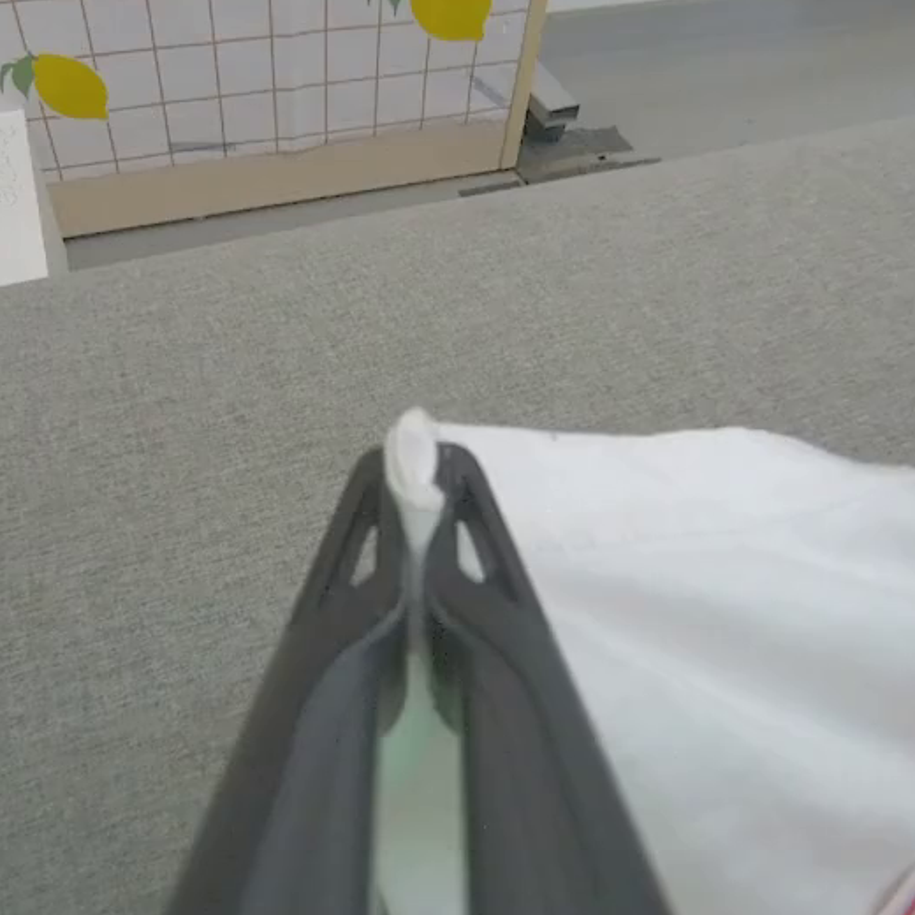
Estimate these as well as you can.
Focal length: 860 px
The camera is 7.2 in above the table.
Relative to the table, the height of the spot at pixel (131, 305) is 0.0 in.
